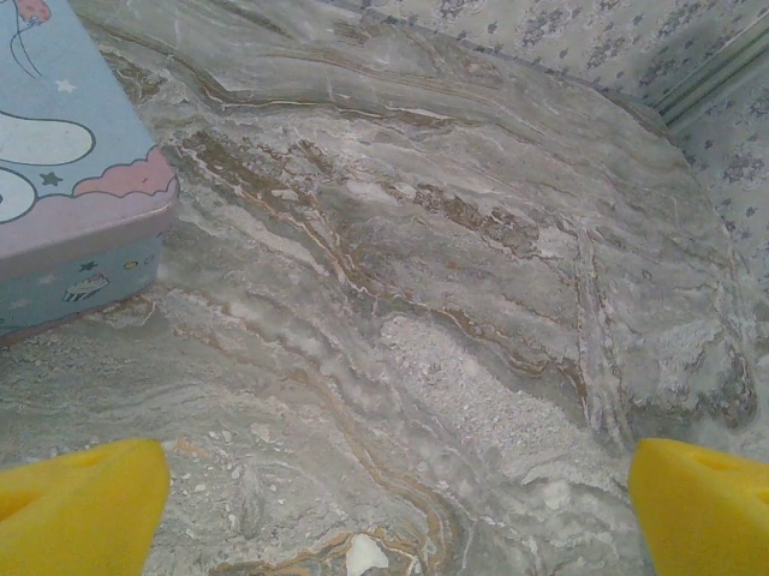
TCP to the tin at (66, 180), side/vertical/depth components? (Unit: mm)
Left 111 mm, up 37 mm, forward 86 mm.
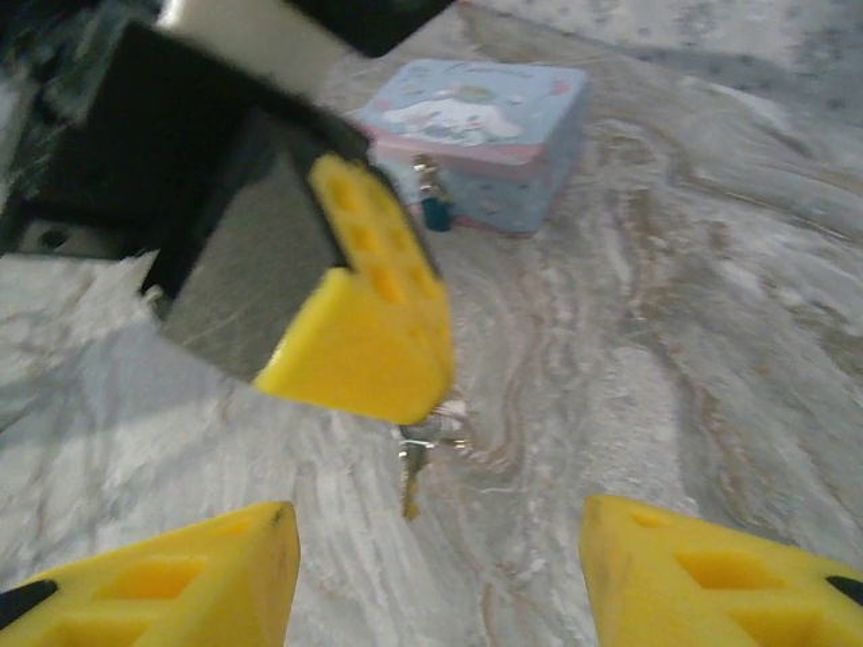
TCP to the pale blue tin at (486, 128), side/vertical/depth components? (Unit: mm)
Right 41 mm, up 36 mm, forward 357 mm.
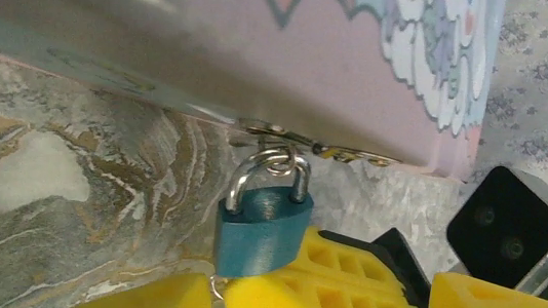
TCP to the padlock at (263, 228), side/vertical/depth components? (Unit: mm)
Left 15 mm, up 5 mm, forward 18 mm.
